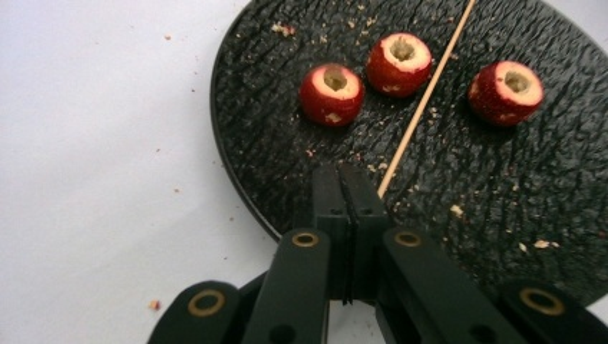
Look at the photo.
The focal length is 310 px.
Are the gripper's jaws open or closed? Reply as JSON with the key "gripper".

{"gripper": "closed"}

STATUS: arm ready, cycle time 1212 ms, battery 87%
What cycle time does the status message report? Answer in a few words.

1212 ms

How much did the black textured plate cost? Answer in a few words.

Can't tell from the photo.

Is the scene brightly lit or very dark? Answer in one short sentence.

The scene is brightly lit.

If I drew a straight line from the point at (x=336, y=174) to the thin wooden skewer at (x=426, y=98), how long would it be? Reply in plain English.

A string stretched from the point at (x=336, y=174) to the thin wooden skewer at (x=426, y=98) would measure 3.6 inches.

